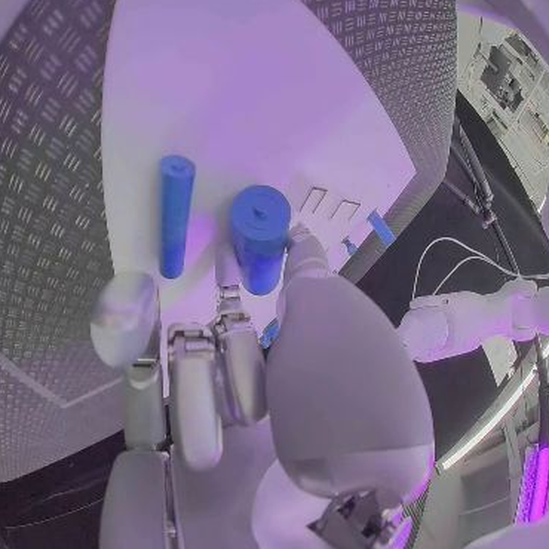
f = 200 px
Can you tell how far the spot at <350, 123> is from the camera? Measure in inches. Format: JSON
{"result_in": 4.7}
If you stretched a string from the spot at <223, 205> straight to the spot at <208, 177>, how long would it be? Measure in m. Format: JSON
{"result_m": 0.020}
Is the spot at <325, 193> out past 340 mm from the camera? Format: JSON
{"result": false}
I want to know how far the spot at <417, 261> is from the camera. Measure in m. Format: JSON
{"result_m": 0.655}
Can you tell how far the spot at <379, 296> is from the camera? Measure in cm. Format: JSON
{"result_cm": 78.1}
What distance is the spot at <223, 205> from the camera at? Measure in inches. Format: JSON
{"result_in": 4.3}
